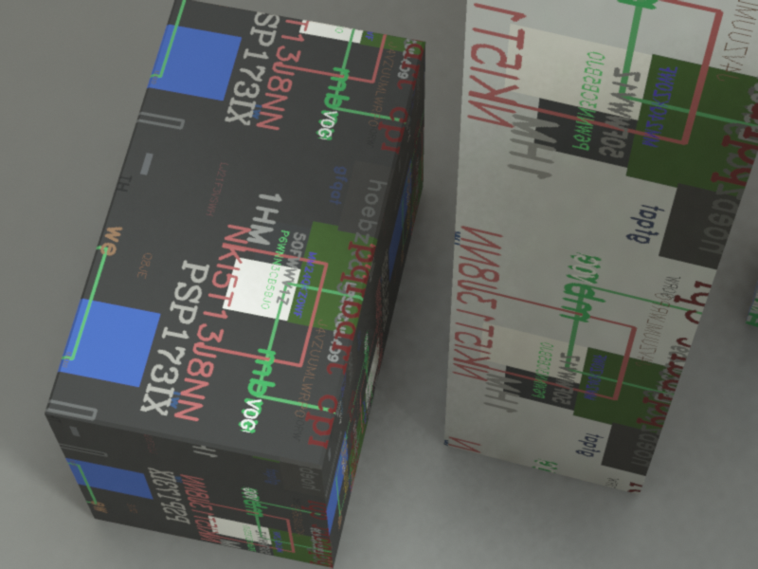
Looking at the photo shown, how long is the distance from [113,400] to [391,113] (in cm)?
9.9

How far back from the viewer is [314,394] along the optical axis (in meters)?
0.424

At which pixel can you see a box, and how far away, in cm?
[245, 282], 43.7 cm

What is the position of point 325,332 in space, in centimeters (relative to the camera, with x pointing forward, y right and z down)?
(43.1, -1.2, 1.1)

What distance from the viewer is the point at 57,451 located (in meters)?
0.502

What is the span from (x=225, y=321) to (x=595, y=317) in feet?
0.286

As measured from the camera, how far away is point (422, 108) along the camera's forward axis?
1.603 feet

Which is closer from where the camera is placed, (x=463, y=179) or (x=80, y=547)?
(x=463, y=179)

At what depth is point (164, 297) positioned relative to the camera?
0.435m

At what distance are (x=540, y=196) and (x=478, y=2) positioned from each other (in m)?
0.063

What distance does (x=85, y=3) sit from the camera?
564 mm

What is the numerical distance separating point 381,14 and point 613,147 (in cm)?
23.2

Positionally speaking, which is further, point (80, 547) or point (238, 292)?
point (80, 547)

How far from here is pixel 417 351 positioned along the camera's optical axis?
0.513 meters

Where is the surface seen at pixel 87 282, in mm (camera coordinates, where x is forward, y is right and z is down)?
(438, -68, -1)

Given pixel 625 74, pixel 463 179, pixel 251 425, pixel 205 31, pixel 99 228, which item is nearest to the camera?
pixel 625 74

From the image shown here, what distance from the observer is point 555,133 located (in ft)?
1.117

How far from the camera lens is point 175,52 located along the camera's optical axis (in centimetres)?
46.4
